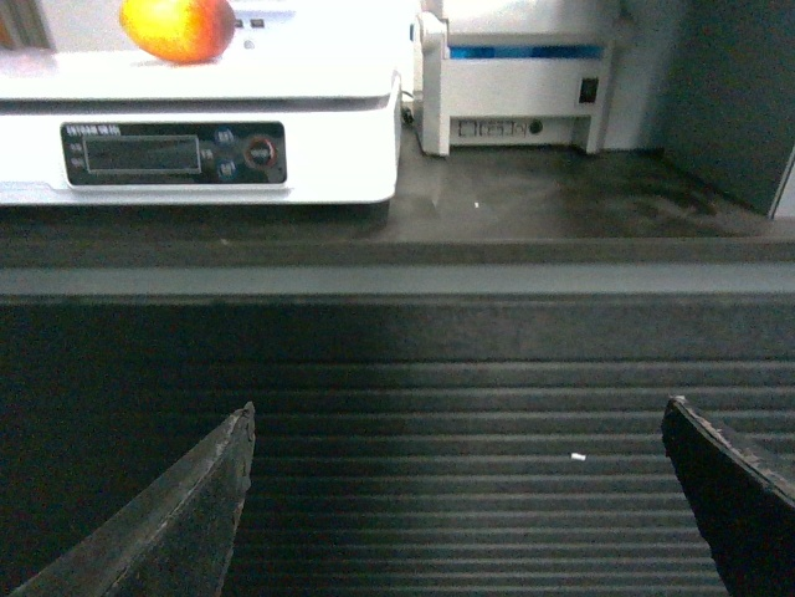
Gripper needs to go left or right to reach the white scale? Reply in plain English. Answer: Compared with the jaws, the white scale is off to the left.
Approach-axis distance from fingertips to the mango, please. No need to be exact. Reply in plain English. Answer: The gripper's remaining advance to be level with the mango is 320 millimetres.
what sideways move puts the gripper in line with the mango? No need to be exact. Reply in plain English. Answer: To line the gripper up with the mango, it needs to move 173 millimetres to the left.
